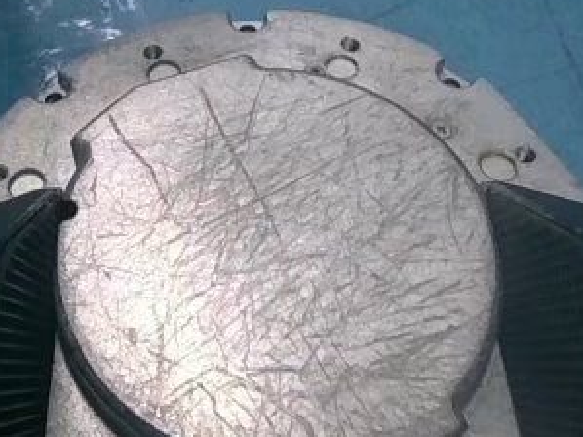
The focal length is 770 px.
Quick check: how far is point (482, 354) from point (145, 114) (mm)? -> About 51 mm
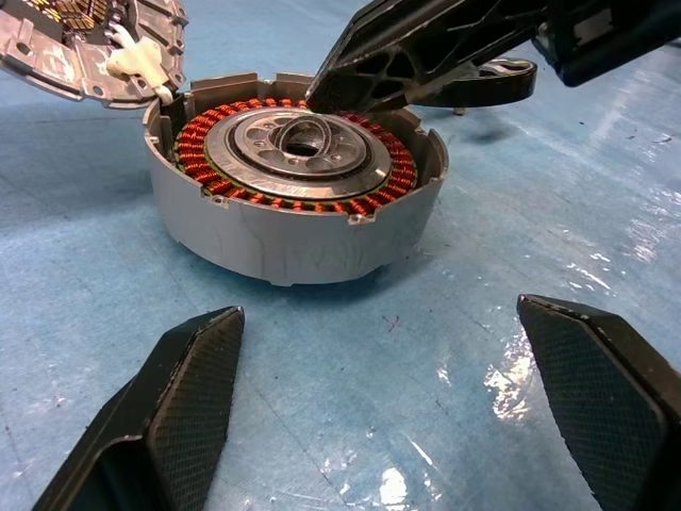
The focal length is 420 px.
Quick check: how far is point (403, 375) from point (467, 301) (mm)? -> About 40 mm
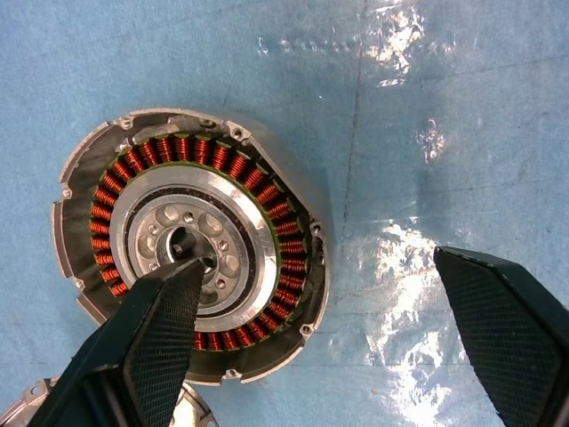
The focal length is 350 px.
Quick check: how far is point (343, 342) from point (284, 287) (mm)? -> About 48 mm
